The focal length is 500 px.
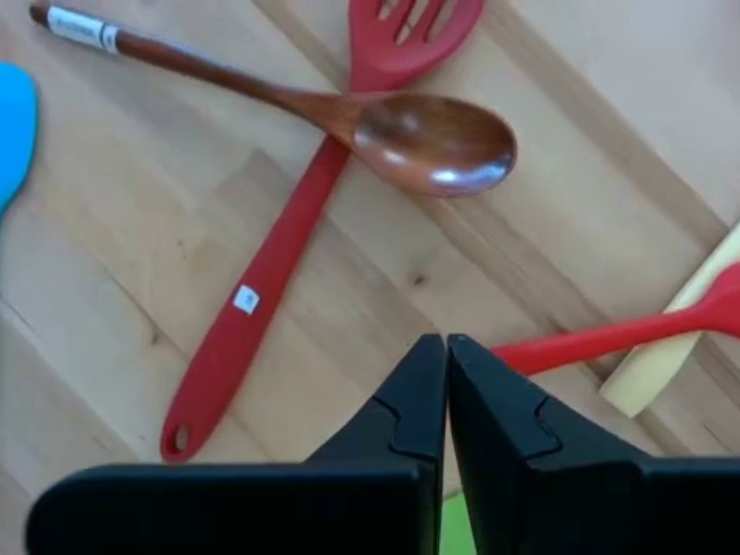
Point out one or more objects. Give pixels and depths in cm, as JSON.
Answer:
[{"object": "red slotted spatula", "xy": [285, 245], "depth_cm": 21.6}, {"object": "wooden spoon", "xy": [301, 105], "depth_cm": 21.3}]

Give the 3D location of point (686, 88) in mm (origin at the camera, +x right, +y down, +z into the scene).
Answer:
(150, -89, 225)

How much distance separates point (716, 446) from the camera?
0.22 metres

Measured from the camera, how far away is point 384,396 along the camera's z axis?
0.07 meters

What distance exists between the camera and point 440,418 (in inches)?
2.71

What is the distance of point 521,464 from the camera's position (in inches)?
2.39

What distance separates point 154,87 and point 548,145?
0.596 feet

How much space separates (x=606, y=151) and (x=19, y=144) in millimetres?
264

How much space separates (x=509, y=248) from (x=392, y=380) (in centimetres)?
15.8

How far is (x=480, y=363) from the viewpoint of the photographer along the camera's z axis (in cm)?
8.9

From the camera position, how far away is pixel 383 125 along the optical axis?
0.653ft

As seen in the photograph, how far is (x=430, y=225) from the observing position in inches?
8.93

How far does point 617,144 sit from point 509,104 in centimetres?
5.4

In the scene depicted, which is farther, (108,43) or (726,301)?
(108,43)

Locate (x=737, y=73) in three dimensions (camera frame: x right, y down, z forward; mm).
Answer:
(175, -97, 224)

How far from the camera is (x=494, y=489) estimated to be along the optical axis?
7.3 cm

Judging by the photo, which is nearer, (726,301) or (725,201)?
(726,301)
